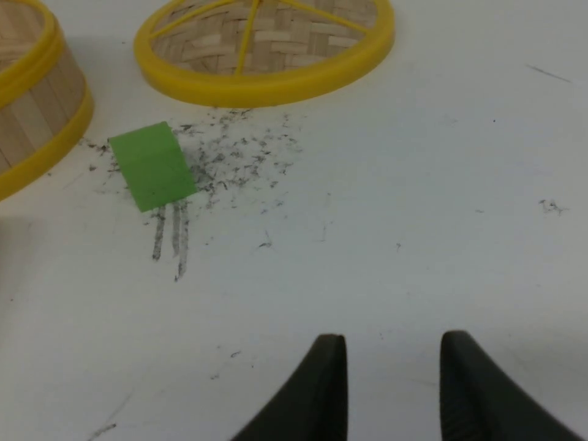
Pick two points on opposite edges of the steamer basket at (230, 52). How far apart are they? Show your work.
True span ~ 20.2 cm
Edges: (135, 53), (387, 53)
Apparent span = 387 - 135 = 252 px
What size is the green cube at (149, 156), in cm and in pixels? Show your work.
True span ~ 4.6 cm
Edges: (139, 129), (168, 203)
Apparent span = sqrt((168 - 139)**2 + (203 - 129)**2) = 79 px
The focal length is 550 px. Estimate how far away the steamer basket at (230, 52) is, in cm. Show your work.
Distance from the camera = focal length * true span / apparent span = 550 * 20.2 / 252 = 44.1 cm
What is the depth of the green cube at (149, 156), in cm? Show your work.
Distance from the camera = focal length * true span / apparent span = 550 * 4.6 / 79 = 32.0 cm
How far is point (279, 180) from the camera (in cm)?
34.5
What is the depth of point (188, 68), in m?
0.419
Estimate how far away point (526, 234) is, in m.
0.296
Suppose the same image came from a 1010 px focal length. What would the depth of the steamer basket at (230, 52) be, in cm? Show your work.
Distance from the camera = focal length * true span / apparent span = 1010 * 20.2 / 252 = 81.0 cm
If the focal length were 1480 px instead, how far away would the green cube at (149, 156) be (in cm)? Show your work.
Distance from the camera = focal length * true span / apparent span = 1480 * 4.6 / 79 = 86.2 cm
